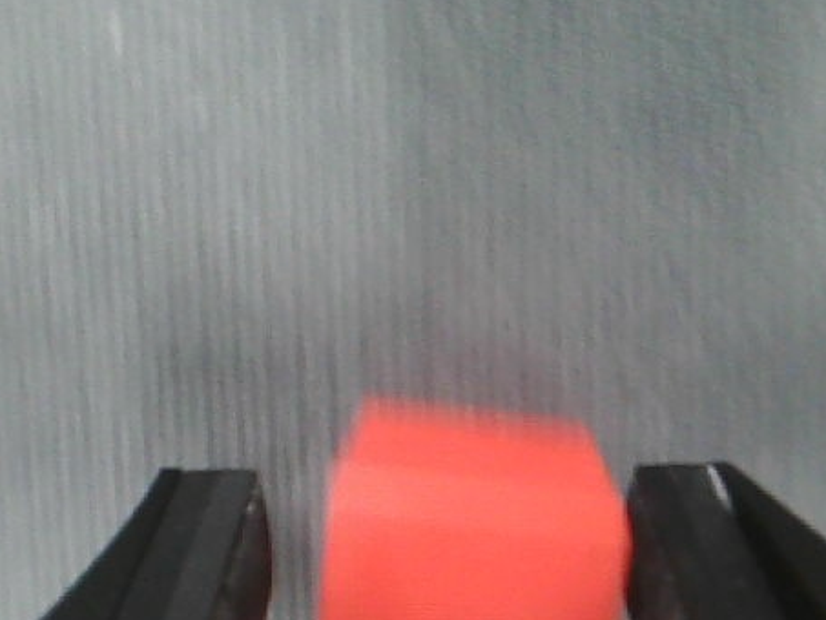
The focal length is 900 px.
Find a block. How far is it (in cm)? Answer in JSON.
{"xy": [467, 573], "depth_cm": 10.0}
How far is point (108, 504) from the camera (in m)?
0.13
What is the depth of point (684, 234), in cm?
12.7
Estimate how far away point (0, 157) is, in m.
0.13
